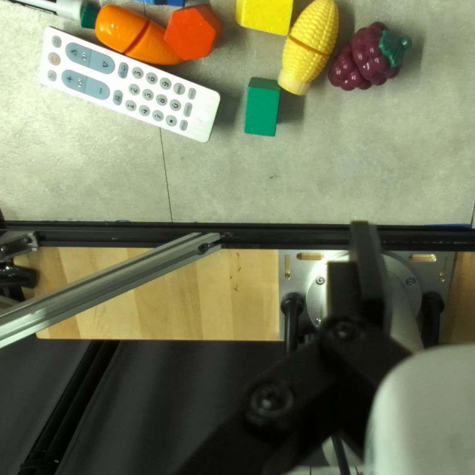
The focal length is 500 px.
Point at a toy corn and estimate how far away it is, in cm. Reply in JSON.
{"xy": [308, 48], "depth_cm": 39.2}
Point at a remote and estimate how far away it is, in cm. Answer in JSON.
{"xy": [85, 70], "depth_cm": 41.7}
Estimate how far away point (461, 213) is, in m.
0.504
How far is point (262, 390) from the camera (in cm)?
9.6
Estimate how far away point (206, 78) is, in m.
0.441
